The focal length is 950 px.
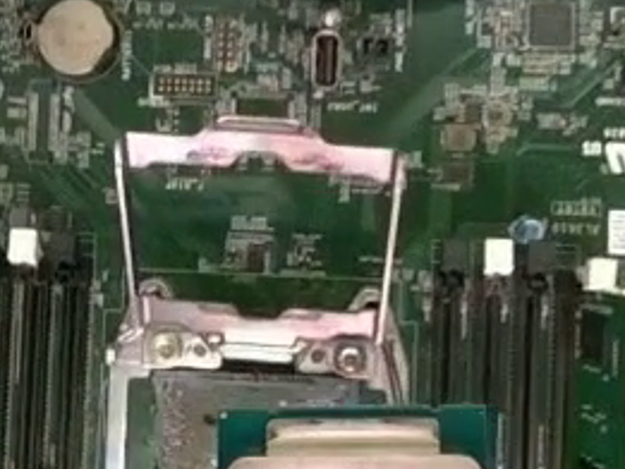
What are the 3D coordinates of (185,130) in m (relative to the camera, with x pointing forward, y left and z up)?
(0.247, 0.033, 0.027)

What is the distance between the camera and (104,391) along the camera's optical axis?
0.245 meters

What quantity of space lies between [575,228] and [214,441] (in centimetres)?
10.6

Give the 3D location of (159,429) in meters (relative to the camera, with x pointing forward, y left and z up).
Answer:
(0.242, 0.038, -0.049)

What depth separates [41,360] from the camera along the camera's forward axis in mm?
244

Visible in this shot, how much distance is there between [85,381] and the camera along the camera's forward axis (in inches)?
9.64

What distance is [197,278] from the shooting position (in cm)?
24.5

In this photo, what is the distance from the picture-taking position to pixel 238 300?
0.245 m

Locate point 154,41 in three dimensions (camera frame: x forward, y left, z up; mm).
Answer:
(245, 41, 50)

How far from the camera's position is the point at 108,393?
244 mm

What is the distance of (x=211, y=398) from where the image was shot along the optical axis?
24.1cm

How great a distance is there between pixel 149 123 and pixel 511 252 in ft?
0.318

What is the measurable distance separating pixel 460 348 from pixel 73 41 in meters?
0.125

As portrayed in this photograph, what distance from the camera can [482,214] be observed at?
0.801 ft

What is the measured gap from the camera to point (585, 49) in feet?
0.799

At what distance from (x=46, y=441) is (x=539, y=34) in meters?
0.164
